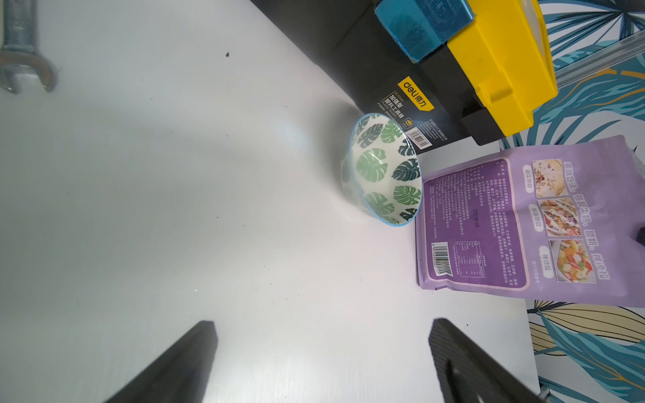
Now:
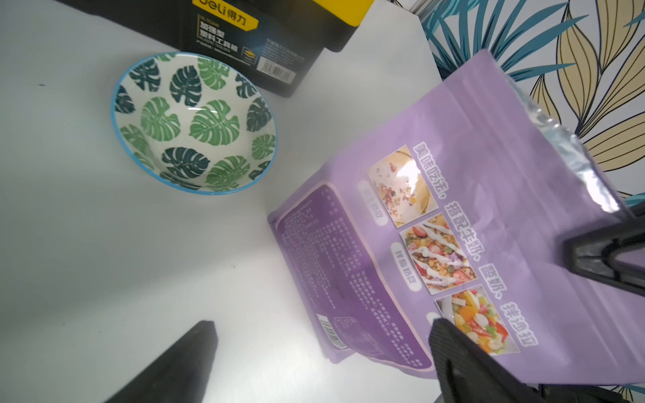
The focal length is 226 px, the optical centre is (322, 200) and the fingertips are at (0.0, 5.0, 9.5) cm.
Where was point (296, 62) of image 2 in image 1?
[438, 139]
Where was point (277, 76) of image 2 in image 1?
[416, 142]
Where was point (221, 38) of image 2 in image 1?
[397, 107]
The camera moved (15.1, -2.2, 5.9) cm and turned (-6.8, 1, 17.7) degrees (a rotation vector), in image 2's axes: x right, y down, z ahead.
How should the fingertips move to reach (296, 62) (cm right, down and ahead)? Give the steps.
Match in image 1: (438, 139)
Lens distortion: small
Without the rotation = (438, 139) rotated by (6.8, -1, -17.7) degrees = (410, 76)
Shift in x = 410 - 296 = 114 px
Pixels from centre = 410 - 322 = 88 px
Depth = (focal length × move right - pixels from centre × move ahead) / shift = (226 × 15.1 - 88 × 5.9) / 114 = (3412.6 - 519.2) / 114 = 2893.4 / 114 = 25.4 cm
Right of the camera ≈ -2.9 cm
Down from the camera ≈ -14.5 cm
Offset = (right, down, depth) - fingertips = (-2.9, -14.5, 25.4) - (0.0, 5.0, 9.5) = (-2.9, -19.5, 15.9) cm
Between the fingers? no
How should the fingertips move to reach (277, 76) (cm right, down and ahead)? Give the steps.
Match in image 1: (416, 142)
Lens distortion: small
Without the rotation = (416, 142) rotated by (6.8, -1, -17.7) degrees = (389, 86)
Shift in x = 389 - 277 = 112 px
Pixels from centre = 389 - 322 = 67 px
Depth = (focal length × move right - pixels from centre × move ahead) / shift = (226 × 15.1 - 67 × 5.9) / 112 = (3412.6 - 395.3) / 112 = 3017.3 / 112 = 26.9 cm
Right of the camera ≈ -5.3 cm
Down from the camera ≈ -13.8 cm
Offset = (right, down, depth) - fingertips = (-5.3, -13.8, 26.9) - (0.0, 5.0, 9.5) = (-5.3, -18.8, 17.4) cm
Between the fingers? no
